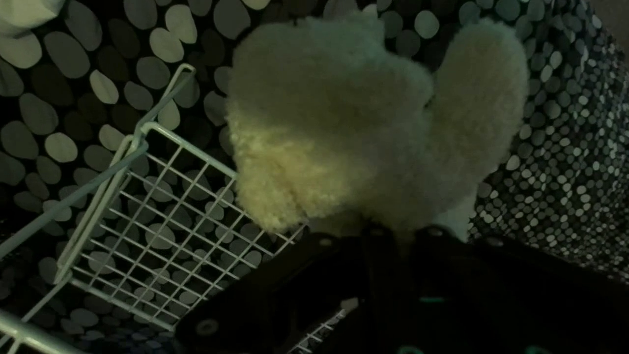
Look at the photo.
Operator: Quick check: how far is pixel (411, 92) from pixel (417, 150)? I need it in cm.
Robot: 2.0 cm
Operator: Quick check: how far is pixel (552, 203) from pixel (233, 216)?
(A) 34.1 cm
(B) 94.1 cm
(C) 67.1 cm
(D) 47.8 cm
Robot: D
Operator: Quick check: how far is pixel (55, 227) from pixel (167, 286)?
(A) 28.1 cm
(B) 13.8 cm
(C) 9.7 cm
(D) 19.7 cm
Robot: D
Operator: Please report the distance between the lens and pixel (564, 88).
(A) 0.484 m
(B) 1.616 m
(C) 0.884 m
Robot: A
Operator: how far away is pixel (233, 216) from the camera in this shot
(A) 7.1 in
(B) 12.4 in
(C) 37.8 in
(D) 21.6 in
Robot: D
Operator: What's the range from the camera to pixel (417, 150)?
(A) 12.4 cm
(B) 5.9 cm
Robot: A
